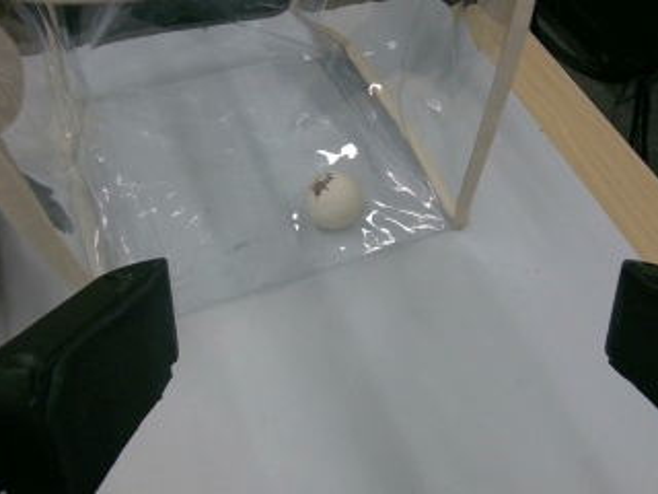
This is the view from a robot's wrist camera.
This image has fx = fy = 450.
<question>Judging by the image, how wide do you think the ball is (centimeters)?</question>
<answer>4.2 cm.</answer>
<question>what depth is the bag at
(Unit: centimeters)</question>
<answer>34.8 cm.</answer>
